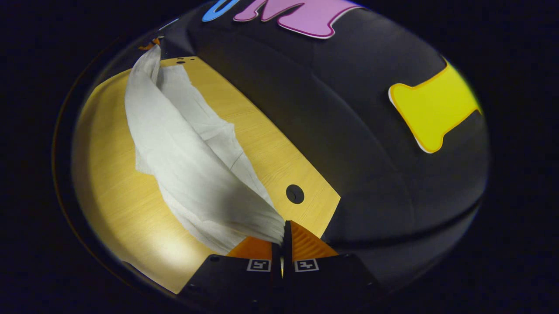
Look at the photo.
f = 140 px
Looking at this photo, what's the depth of the black booth wall at (x=349, y=109)? Answer in millimeters.
Answer:
254 millimetres
Need depth of the surface at (x=243, y=176) from the camera. Answer in millimeters.
Answer:
292 millimetres
please estimate depth for the surface at (x=246, y=98)
Answer in millimeters.
Answer:
466 millimetres
